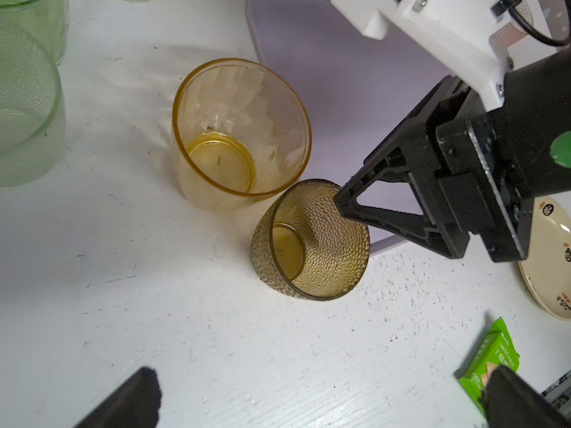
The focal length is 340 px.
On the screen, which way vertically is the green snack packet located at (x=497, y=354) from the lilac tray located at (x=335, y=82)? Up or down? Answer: Down.
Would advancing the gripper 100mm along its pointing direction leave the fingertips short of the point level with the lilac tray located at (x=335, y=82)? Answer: Yes.
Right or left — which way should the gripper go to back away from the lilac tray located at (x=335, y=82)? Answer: Left.
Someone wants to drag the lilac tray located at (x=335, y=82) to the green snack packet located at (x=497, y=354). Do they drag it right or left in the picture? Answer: Right.
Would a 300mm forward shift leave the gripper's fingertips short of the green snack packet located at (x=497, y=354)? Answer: No.
